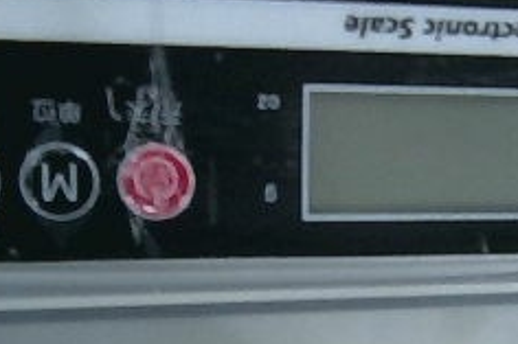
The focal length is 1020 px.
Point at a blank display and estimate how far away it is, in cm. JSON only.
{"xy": [455, 156], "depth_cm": 17.8}
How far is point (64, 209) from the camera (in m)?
0.164
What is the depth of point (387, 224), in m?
0.177
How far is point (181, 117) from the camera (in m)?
0.166
